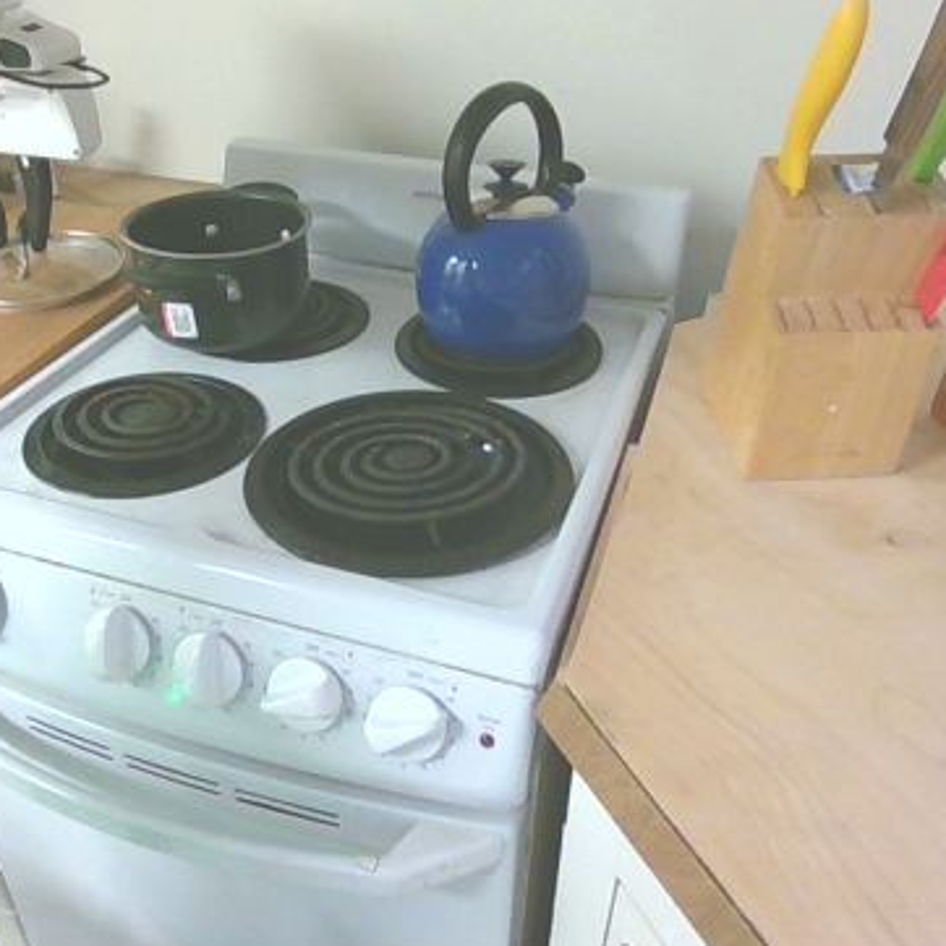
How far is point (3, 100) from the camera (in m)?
0.889
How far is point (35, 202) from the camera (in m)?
0.942
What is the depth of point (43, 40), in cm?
85.4
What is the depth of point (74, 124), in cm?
87.5
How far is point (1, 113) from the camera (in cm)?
89.4
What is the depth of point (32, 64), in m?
0.843
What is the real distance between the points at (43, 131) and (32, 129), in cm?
1.1
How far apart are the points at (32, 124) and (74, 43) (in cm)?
7.9
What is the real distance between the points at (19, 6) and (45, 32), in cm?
3.0
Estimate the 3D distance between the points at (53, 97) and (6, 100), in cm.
5.8
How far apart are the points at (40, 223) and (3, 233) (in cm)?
5.6
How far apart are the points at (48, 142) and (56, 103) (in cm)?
4.2
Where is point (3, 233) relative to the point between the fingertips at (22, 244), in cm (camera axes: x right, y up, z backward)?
-1.9, 1.1, -0.2
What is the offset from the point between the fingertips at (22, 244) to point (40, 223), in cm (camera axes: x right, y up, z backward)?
2.8, 1.4, 2.9
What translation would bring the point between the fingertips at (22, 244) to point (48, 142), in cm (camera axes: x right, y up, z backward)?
5.8, 7.1, 9.2
